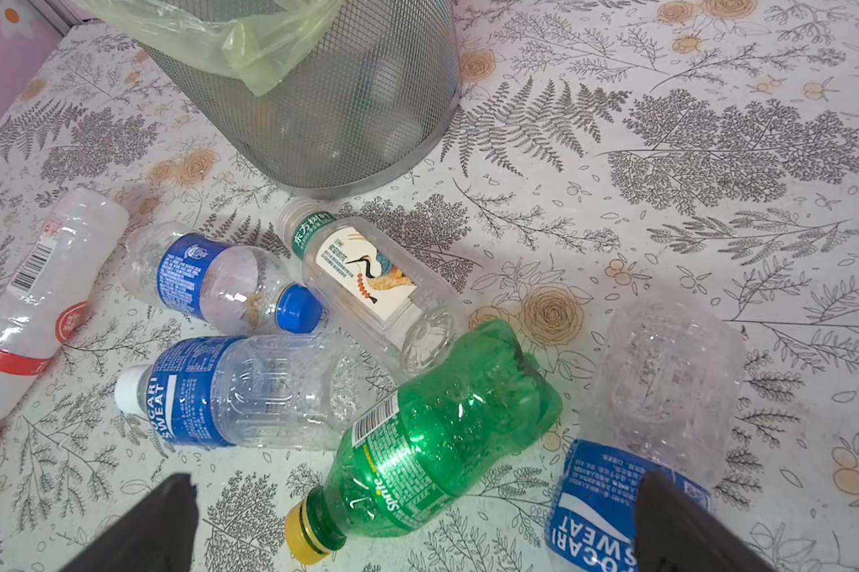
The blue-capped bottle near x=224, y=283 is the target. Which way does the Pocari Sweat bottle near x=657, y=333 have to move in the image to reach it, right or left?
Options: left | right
left
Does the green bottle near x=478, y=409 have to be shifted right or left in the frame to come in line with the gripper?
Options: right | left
left
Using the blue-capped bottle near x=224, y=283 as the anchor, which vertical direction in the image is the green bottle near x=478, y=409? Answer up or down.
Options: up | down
down
